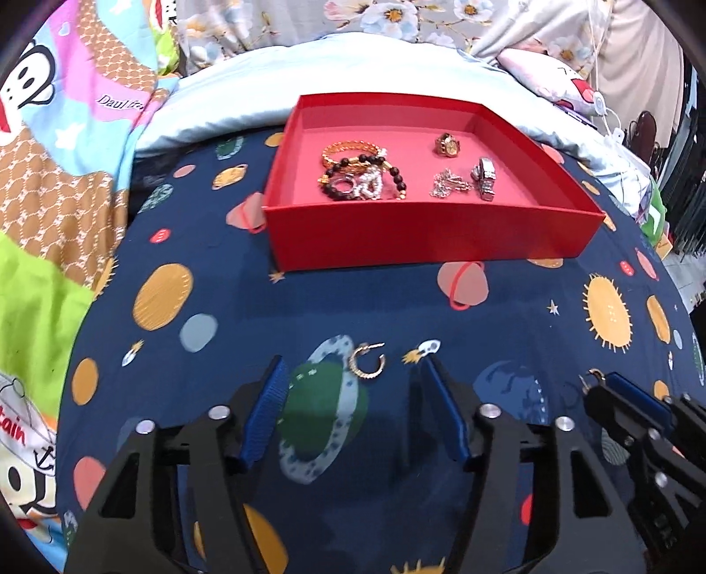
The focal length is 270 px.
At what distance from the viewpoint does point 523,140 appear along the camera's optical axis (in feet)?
0.706

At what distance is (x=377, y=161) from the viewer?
20.7 centimetres

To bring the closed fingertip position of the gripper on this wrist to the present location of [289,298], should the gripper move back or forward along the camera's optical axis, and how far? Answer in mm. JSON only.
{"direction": "forward", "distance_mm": 22}

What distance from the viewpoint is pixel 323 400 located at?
0.394 ft

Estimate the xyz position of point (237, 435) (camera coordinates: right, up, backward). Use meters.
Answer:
(-0.034, -0.043, -0.065)

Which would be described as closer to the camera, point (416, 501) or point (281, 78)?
point (416, 501)

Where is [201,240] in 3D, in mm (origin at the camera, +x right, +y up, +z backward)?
(-116, 36, -183)

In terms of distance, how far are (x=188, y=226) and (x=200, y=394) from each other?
5.74 inches

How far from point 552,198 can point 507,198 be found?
0.047 metres

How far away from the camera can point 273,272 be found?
16.4 cm

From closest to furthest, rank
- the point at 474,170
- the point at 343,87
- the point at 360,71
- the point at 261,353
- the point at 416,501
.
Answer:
the point at 416,501 < the point at 261,353 < the point at 474,170 < the point at 343,87 < the point at 360,71

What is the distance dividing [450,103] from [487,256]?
0.800ft

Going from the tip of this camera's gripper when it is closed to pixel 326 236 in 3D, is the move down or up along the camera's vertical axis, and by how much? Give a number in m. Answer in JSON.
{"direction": "up", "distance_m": 0.061}

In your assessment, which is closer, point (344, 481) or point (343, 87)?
point (344, 481)

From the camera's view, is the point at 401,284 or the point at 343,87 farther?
the point at 343,87

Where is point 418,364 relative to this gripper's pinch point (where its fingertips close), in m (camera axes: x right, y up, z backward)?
(0.033, -0.004, 0.000)

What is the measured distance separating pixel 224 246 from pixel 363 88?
31.8cm

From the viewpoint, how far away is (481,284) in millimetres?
159

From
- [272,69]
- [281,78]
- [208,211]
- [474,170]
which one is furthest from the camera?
[272,69]

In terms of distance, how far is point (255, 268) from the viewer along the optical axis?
0.544ft

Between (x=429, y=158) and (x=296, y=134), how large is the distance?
0.137m

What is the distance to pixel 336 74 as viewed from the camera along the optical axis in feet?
1.254

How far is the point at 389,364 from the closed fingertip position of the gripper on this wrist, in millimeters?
19

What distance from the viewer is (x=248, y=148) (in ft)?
0.914

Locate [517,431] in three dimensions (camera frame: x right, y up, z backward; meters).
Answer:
(0.048, -0.042, -0.060)

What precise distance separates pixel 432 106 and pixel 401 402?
0.335 m

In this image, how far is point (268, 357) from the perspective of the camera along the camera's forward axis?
132mm
